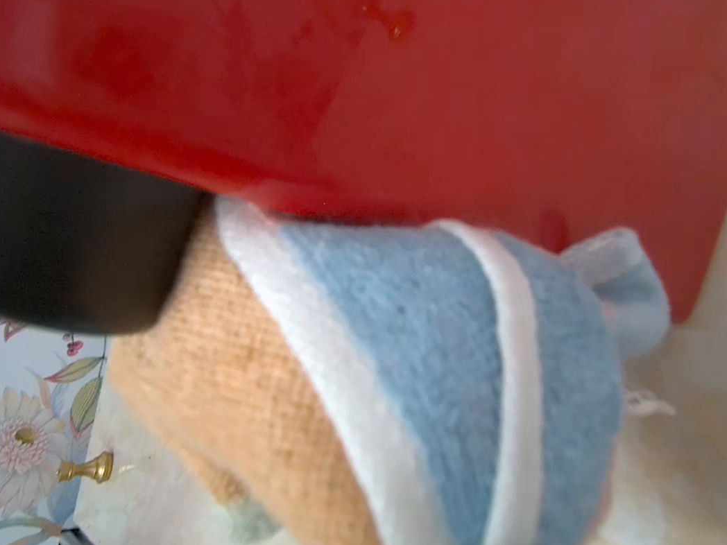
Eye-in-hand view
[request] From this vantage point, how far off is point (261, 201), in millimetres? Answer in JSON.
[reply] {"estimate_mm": 69}
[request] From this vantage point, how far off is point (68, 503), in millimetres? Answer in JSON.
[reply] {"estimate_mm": 706}
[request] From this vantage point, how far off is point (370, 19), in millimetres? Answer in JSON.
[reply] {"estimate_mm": 65}
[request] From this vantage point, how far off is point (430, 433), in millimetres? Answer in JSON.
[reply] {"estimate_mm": 60}
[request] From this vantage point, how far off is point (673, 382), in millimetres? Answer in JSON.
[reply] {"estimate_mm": 138}
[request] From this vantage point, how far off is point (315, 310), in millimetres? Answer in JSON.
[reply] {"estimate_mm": 63}
